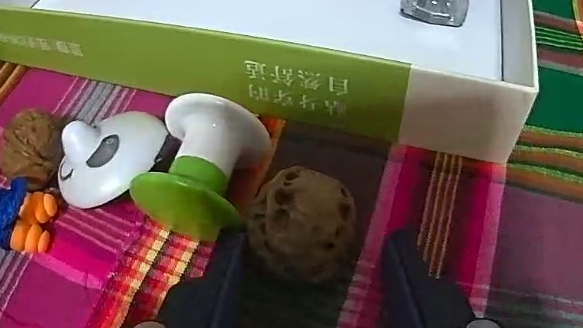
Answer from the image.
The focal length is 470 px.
Side to side, the width of the pitted brown ball is about 2.8 cm.
